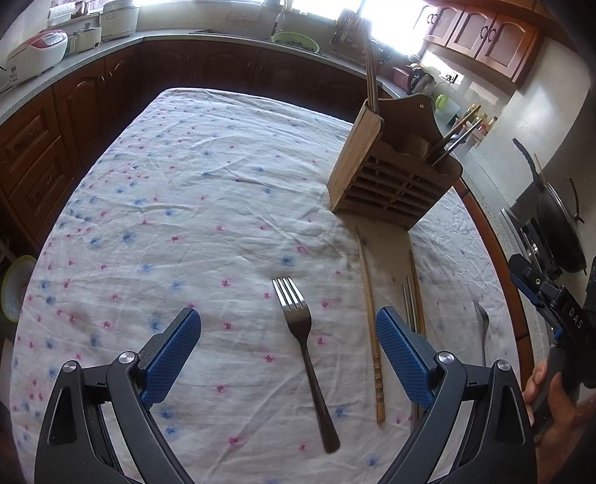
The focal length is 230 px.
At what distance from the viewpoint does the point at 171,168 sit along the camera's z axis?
0.848 feet

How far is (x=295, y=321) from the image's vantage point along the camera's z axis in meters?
0.19

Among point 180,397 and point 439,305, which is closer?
point 180,397

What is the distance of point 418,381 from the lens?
0.07 meters

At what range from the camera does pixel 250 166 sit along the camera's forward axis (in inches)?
11.95

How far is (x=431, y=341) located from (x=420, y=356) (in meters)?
0.22

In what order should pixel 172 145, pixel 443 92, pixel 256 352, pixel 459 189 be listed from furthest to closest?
pixel 443 92
pixel 459 189
pixel 172 145
pixel 256 352

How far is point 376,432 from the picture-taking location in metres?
0.16

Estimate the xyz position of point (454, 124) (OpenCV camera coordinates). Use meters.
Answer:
(0.850, -0.630, 0.934)

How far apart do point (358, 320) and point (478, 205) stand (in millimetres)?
588

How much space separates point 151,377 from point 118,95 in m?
1.40

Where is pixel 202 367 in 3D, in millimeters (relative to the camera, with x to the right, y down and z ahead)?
(-74, 98, 153)

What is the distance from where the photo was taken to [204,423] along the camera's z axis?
0.13 m

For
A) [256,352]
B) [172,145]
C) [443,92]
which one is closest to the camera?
[256,352]

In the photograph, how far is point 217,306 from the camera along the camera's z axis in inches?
7.38

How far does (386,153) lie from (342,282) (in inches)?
5.90

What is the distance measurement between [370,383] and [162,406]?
0.18m

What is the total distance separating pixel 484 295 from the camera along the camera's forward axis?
33.1 cm

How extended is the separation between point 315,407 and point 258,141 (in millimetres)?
363

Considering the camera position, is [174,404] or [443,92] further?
[443,92]

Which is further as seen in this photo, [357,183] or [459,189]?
[459,189]

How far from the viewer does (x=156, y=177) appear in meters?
0.24

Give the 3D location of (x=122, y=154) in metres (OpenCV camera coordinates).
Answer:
(-0.246, -0.126, 0.245)
